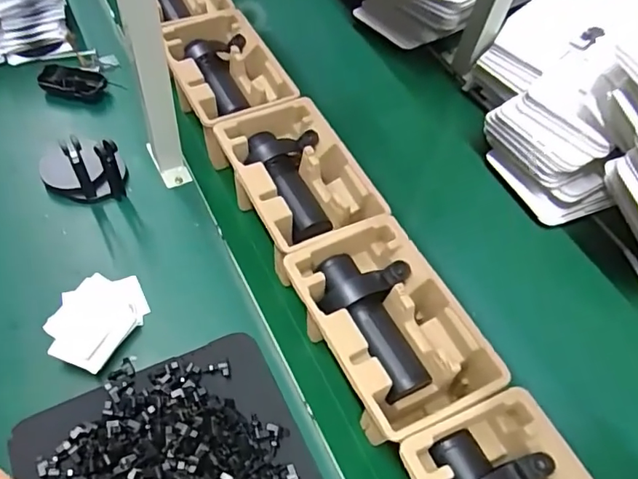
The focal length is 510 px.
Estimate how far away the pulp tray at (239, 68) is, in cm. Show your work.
Edge pixels: (180, 103), (282, 67)
Physical size ≈ 16.2 cm
Size in the image = √((282 - 180)² + (103 - 67)²) = 108 px
Distance from the camera = focal length · physical size / size in the image = 510 · 16.2 / 108 = 76.5 cm
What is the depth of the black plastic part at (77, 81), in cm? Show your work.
Edge pixels: (37, 78), (106, 89)
Physical size ≈ 11.8 cm
Size in the image = √((106 - 37)² + (89 - 78)²) = 70 px
Distance from the camera = focal length · physical size / size in the image = 510 · 11.8 / 70 = 86.0 cm
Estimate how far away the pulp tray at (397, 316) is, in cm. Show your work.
Edge pixels: (338, 229), (447, 418)
Physical size ≈ 24.3 cm
Size in the image = √((447 - 338)² + (418 - 229)²) = 218 px
Distance from the camera = focal length · physical size / size in the image = 510 · 24.3 / 218 = 56.8 cm
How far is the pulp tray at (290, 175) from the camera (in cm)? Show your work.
Edge pixels: (273, 105), (324, 234)
Physical size ≈ 18.4 cm
Size in the image = √((324 - 273)² + (234 - 105)²) = 139 px
Distance from the camera = focal length · physical size / size in the image = 510 · 18.4 / 139 = 67.5 cm
